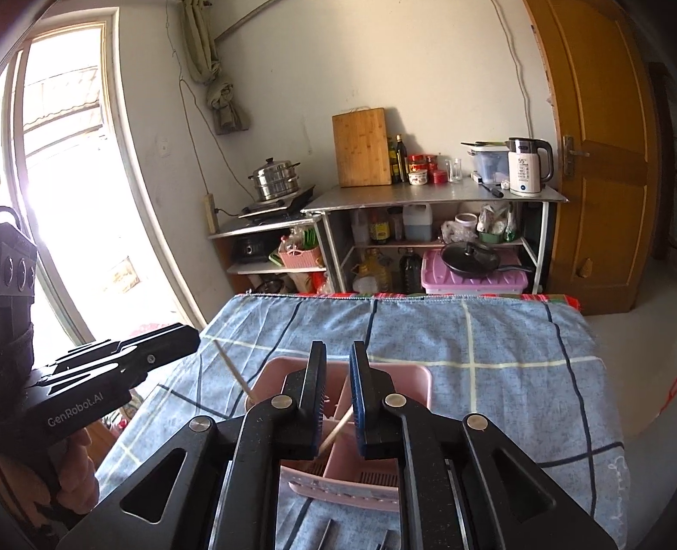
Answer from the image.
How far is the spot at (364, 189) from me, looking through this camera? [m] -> The spot at (364, 189) appears at a camera distance of 1.368m.
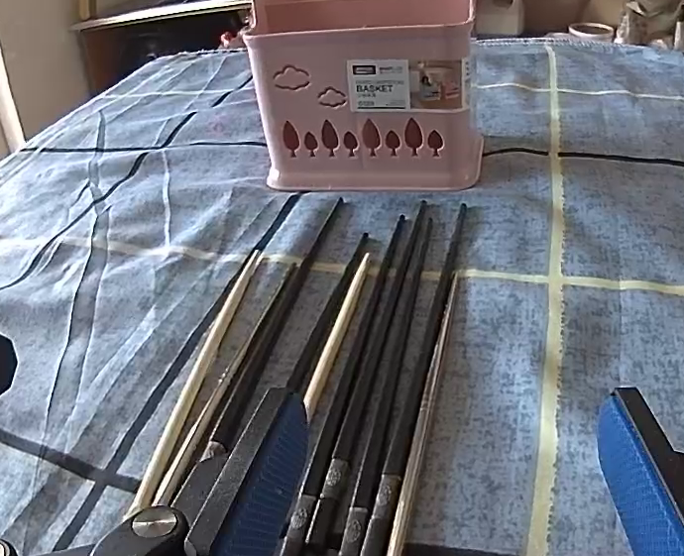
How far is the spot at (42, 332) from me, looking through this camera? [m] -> The spot at (42, 332) appears at a camera distance of 0.322m.
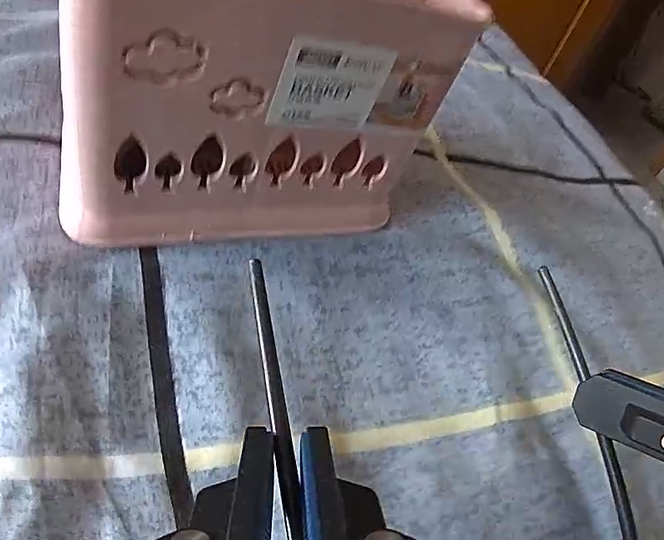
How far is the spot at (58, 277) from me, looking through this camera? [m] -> The spot at (58, 277) appears at a camera distance of 0.164m.
